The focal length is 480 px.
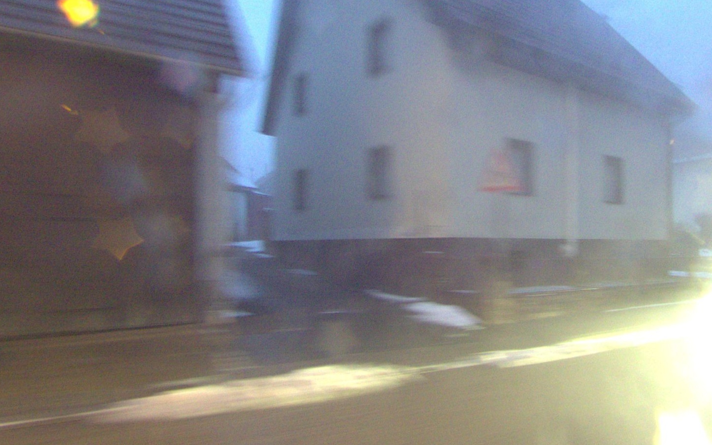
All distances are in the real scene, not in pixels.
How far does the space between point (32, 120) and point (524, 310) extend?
8190 millimetres

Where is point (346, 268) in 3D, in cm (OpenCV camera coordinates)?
(-23, 118, 1285)

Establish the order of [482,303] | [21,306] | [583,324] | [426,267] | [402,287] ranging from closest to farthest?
1. [21,306]
2. [583,324]
3. [482,303]
4. [426,267]
5. [402,287]

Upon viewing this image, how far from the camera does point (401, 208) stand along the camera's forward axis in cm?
1075

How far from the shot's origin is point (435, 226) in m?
9.75

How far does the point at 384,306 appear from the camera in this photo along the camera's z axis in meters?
8.79

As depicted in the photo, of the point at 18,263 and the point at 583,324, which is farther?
the point at 583,324

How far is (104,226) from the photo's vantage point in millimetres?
7289

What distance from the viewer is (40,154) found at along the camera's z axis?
273 inches

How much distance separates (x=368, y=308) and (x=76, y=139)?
16.9ft

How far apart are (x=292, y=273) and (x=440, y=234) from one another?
426 cm

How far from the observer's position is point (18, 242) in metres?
6.79

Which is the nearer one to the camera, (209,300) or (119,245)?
(119,245)

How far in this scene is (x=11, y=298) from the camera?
6736 mm

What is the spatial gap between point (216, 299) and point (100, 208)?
211 cm

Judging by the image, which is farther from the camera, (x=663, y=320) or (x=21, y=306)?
(x=663, y=320)

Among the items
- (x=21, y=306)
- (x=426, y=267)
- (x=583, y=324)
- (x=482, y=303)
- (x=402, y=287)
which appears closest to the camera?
(x=21, y=306)

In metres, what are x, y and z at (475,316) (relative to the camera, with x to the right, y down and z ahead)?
(2.12, 1.59, 8.32)

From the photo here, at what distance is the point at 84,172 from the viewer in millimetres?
7149

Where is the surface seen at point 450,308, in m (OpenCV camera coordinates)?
(1.71, 1.48, 8.52)

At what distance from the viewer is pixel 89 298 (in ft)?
23.5

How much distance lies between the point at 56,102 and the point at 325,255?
8.02m

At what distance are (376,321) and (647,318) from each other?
4.78 m
